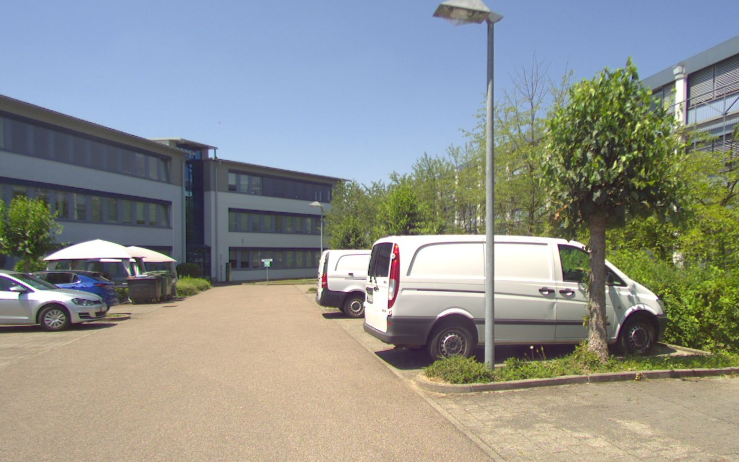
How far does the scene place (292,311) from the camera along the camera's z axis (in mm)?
16274

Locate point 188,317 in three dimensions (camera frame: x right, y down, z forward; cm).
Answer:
(-509, 240, 1514)

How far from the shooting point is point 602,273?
261 inches

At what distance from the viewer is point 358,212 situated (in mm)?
42632

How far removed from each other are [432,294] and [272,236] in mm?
42446

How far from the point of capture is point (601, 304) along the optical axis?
6600mm

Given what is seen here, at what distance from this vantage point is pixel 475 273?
7.47 m

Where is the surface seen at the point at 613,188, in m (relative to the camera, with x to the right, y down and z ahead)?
(3.02, -0.51, 6.32)

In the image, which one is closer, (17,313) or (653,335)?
(653,335)

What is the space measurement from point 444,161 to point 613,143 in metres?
29.3

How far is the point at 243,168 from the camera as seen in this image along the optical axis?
153 ft

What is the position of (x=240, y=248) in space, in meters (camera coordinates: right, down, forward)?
(-11.01, 1.50, 46.02)

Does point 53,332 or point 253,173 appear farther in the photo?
point 253,173

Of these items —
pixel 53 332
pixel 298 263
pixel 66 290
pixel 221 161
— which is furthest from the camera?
pixel 298 263

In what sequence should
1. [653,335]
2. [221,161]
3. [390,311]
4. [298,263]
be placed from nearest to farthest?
[390,311] < [653,335] < [221,161] < [298,263]

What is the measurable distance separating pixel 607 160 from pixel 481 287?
2.36 m

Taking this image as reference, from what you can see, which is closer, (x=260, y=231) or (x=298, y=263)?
(x=260, y=231)

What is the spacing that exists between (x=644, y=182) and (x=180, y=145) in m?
41.5

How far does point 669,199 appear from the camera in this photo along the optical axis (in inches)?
259

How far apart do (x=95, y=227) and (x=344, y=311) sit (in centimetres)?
2480

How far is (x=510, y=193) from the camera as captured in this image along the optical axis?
22.5m

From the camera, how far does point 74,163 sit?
1258 inches

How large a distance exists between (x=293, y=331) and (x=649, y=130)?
312 inches
